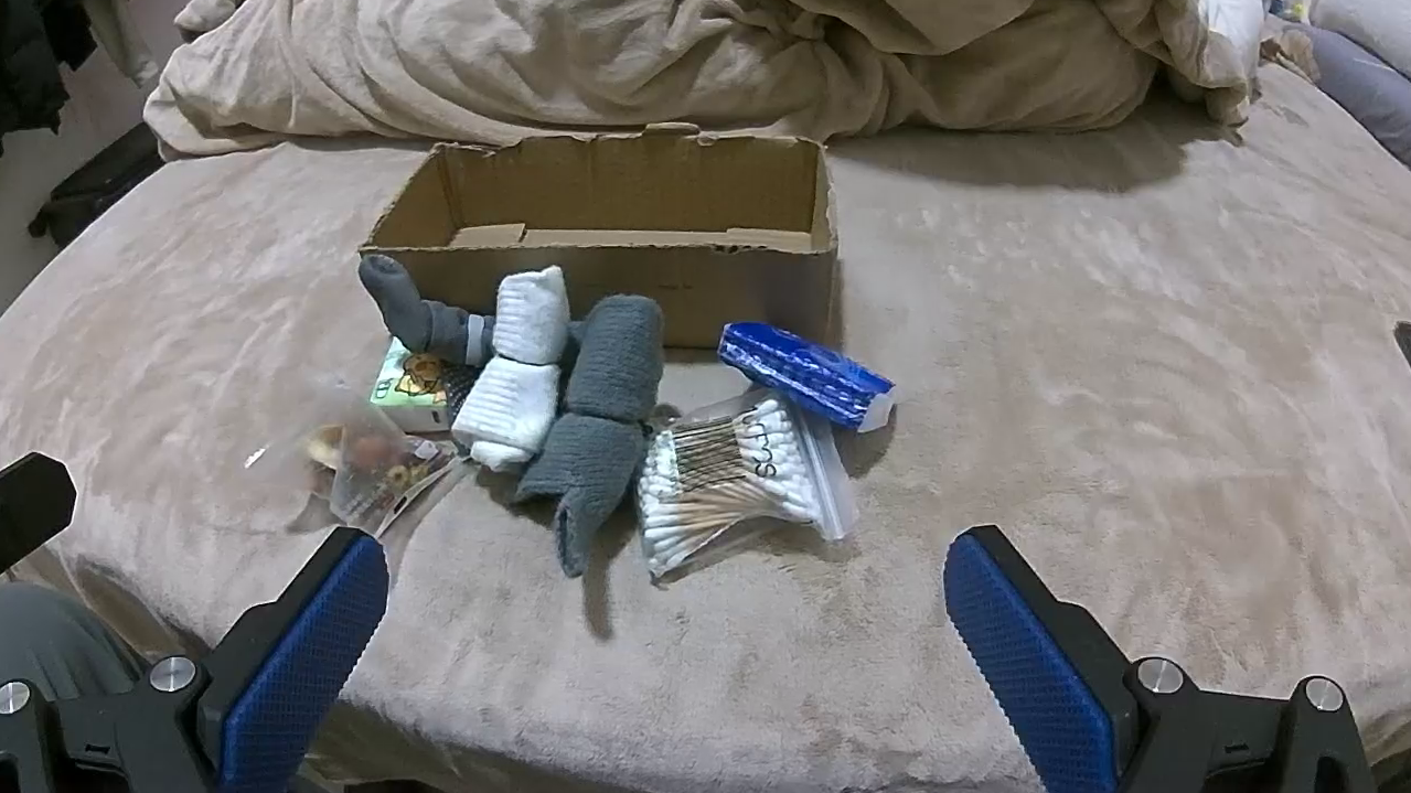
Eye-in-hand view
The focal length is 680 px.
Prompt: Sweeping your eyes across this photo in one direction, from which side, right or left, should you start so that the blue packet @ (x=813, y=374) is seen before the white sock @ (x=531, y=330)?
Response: Right.

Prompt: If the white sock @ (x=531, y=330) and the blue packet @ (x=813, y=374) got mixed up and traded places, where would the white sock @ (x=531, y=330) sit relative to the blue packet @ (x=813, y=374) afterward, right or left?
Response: Right.

